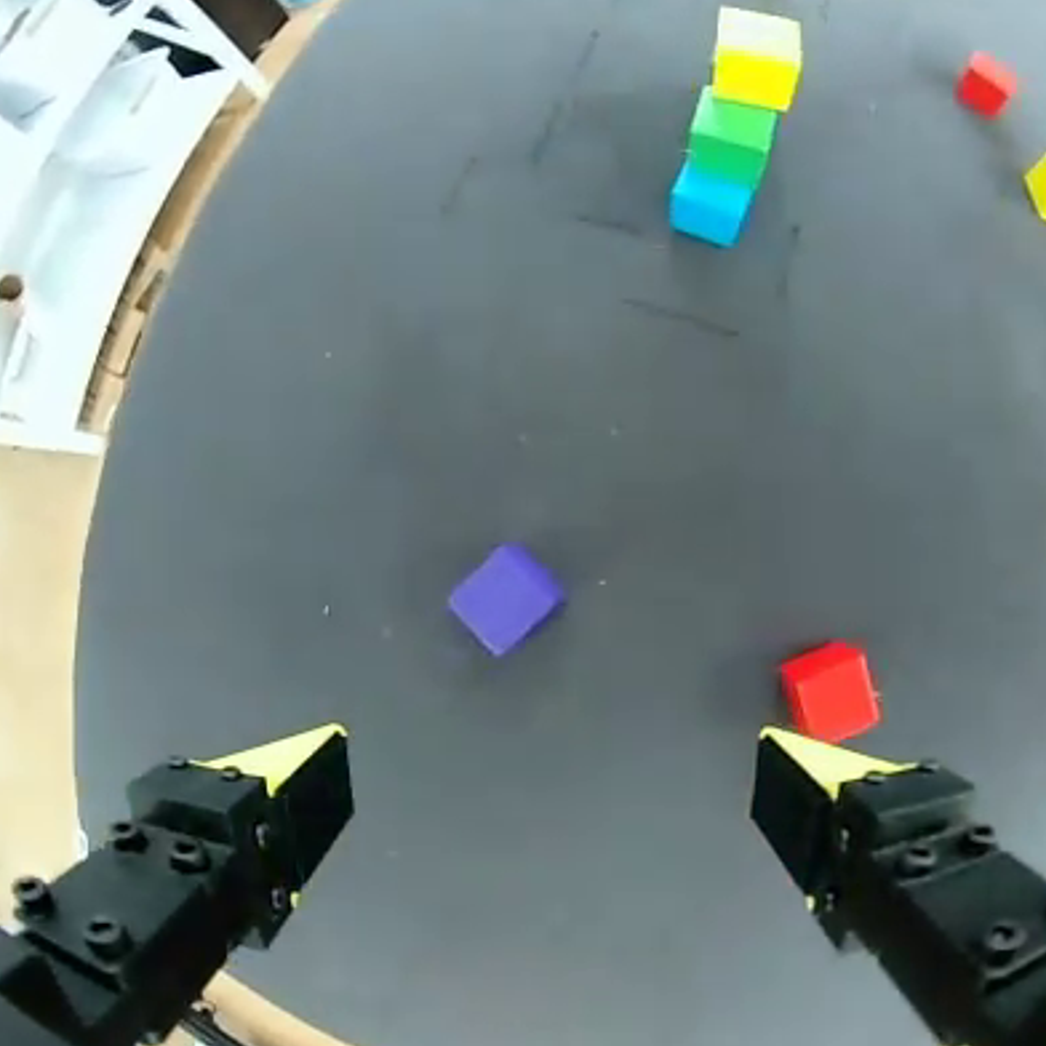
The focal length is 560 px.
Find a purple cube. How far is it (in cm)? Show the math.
Pixel: (510, 593)
Edges: (476, 569), (533, 625)
Size in the image = sqrt((533 - 476)^2 + (625 - 569)^2) = 80 px
Actual size ≈ 3.0 cm
Depth = focal length * actual size / size in the image = 560 * 3.0 / 80 = 21.0 cm
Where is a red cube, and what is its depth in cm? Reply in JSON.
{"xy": [831, 695], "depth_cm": 18.8}
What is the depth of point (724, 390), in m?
0.223
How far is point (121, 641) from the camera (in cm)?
27.3
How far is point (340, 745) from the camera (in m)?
0.101
